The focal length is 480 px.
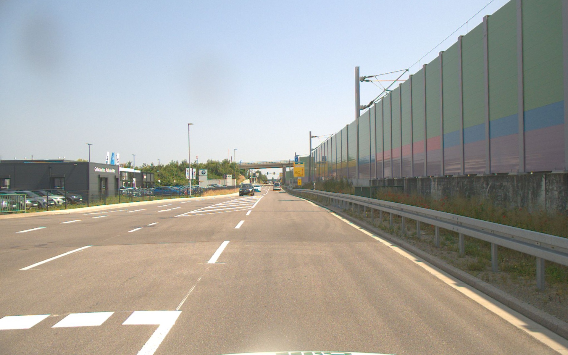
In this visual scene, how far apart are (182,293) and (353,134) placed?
3406 centimetres

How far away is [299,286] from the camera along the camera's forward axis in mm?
6653

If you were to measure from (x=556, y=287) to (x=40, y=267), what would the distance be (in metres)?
8.41

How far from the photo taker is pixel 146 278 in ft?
23.7

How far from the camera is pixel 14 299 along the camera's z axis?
6.31m

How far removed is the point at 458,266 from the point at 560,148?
5087 mm

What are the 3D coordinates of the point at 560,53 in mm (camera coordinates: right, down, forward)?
(6273, -2658, 11009)

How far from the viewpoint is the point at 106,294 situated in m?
6.32

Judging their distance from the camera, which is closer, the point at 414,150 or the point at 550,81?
the point at 550,81

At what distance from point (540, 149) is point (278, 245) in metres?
6.92

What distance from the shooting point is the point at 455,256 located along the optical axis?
8.82 metres

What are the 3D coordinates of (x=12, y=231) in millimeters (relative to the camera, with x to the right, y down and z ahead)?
(-9467, 1851, 16361)

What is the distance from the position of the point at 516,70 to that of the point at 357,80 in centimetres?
2500

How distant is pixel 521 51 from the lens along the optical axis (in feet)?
41.2

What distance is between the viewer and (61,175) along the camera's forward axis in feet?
159

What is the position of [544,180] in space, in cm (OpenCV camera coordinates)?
(596, 14, 1114)

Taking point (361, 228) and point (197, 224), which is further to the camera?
point (197, 224)

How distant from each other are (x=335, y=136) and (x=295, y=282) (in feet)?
143

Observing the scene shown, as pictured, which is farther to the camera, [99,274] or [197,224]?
[197,224]

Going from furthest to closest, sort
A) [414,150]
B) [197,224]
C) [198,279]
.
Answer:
[414,150] → [197,224] → [198,279]

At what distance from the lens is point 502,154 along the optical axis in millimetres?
13810

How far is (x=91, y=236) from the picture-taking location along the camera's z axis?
44.4 feet

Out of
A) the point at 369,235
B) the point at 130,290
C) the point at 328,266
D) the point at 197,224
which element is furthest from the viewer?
the point at 197,224
